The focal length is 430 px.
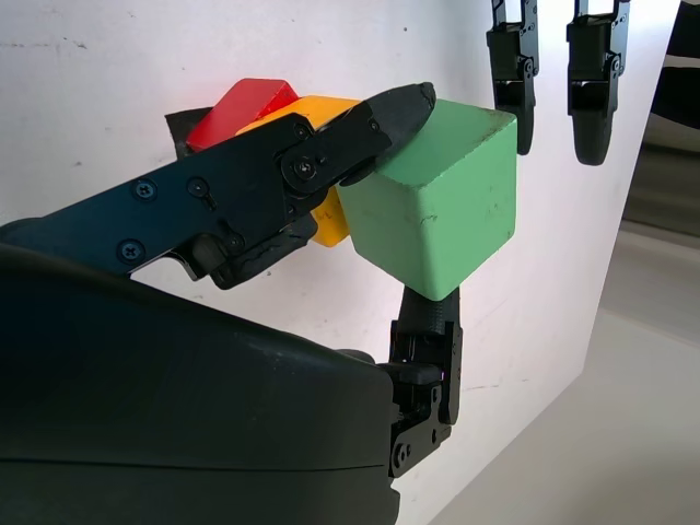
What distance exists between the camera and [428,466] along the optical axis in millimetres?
519

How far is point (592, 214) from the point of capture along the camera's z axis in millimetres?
587

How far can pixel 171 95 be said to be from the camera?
21.1 centimetres

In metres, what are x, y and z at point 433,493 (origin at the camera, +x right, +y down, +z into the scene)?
(0.097, 0.298, 0.554)

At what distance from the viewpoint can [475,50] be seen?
34.5 centimetres

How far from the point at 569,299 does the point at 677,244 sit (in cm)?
146.8

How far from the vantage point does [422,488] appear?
0.528 metres

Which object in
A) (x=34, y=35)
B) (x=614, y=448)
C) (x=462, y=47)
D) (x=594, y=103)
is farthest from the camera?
(x=614, y=448)

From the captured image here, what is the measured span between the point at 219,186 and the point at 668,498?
1035 millimetres

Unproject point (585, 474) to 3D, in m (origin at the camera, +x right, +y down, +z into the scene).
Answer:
(0.410, 0.380, 0.770)

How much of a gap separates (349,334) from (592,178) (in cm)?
40.2

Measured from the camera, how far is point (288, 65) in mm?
246

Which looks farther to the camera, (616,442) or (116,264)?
(616,442)

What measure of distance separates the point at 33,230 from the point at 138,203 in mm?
15

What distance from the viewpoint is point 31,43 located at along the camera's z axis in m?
0.171

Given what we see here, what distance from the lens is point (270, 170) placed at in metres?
0.086

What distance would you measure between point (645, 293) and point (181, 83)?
5.315 ft

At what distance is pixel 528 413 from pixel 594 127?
0.532m

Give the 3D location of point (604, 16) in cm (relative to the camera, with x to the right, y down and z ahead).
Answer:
(14.9, -15.0, 25.9)

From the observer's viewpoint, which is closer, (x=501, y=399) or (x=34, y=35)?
(x=34, y=35)

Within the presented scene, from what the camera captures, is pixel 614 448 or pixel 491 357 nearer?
pixel 491 357

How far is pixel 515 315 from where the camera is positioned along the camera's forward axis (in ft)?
1.769

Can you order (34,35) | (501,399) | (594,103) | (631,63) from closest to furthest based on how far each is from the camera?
(34,35) < (594,103) < (631,63) < (501,399)
